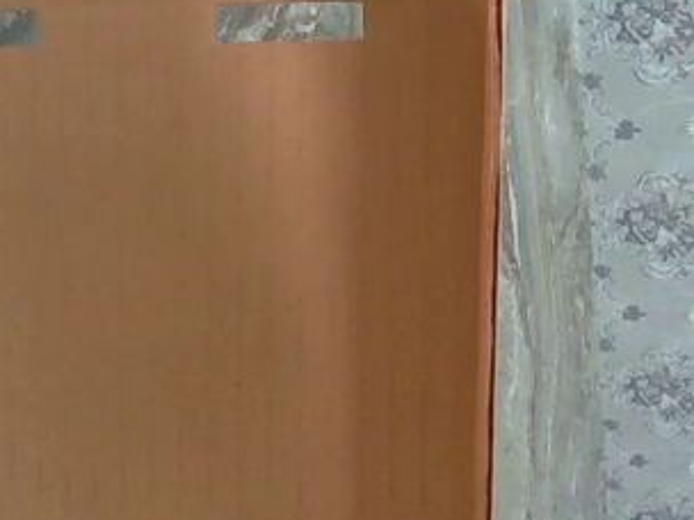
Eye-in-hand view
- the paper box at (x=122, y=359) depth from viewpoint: 128 millimetres.
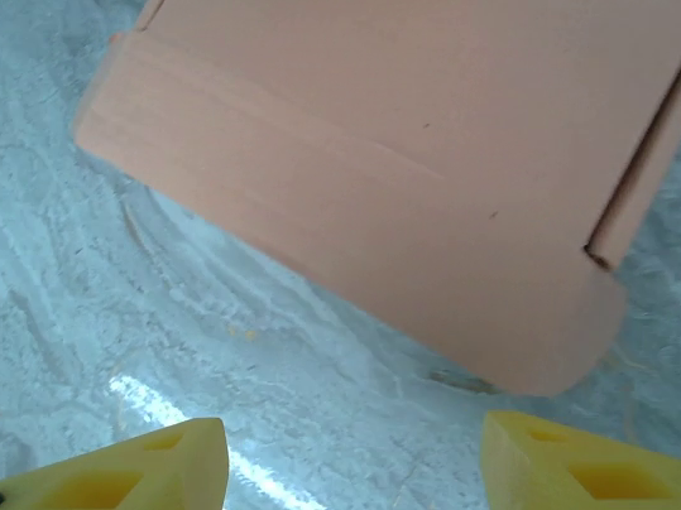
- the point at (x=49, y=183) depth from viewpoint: 204 millimetres.
